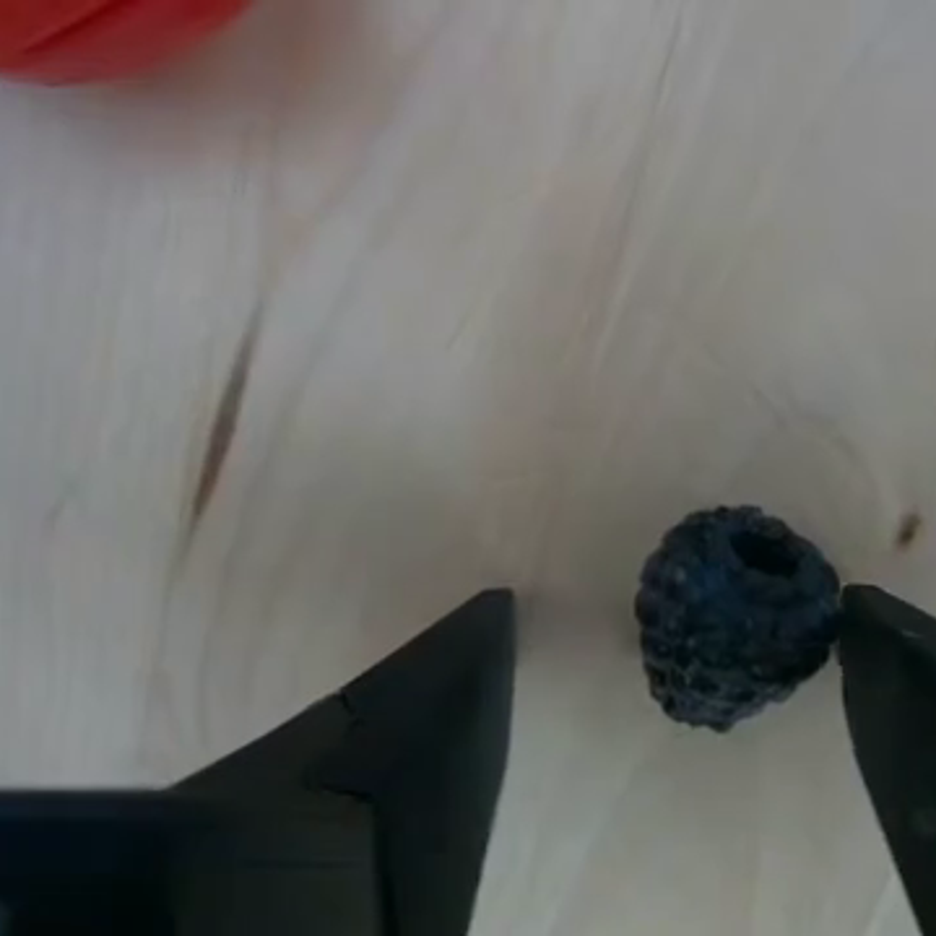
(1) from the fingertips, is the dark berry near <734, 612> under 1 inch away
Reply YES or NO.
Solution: YES
